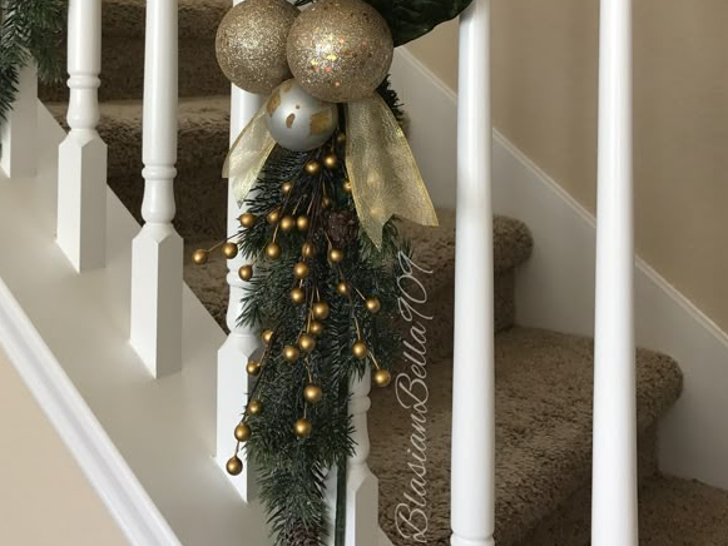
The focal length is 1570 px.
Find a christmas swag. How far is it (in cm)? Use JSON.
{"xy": [325, 14], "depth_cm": 116.2}
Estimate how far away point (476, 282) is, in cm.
123.5
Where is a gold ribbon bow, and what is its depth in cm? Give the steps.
Pixel: (365, 165)
Edge pixels: (234, 143), (422, 180)
Size in pixels = sqrt((422 - 234)**2 + (180 - 143)**2) = 192 px
True size ~ 14.6 cm
Distance = focal length * true size / size in pixels = 1570 * 14.6 / 192 = 119.4 cm
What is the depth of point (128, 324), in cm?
143.5
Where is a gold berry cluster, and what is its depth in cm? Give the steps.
Pixel: (302, 288)
Edge pixels: (239, 473), (340, 133)
Size in pixels = sqrt((340 - 239)**2 + (473 - 133)**2) = 355 px
True size ~ 27.8 cm
Distance = focal length * true size / size in pixels = 1570 * 27.8 / 355 = 122.9 cm
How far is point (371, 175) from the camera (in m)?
1.191
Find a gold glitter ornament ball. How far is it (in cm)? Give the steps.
Pixel: (340, 49)
Edge pixels: (316, 97), (365, 1)
Size in pixels = sqrt((365 - 316)**2 + (97 - 1)**2) = 108 px
True size ~ 7.9 cm
Distance = focal length * true size / size in pixels = 1570 * 7.9 / 108 = 114.8 cm
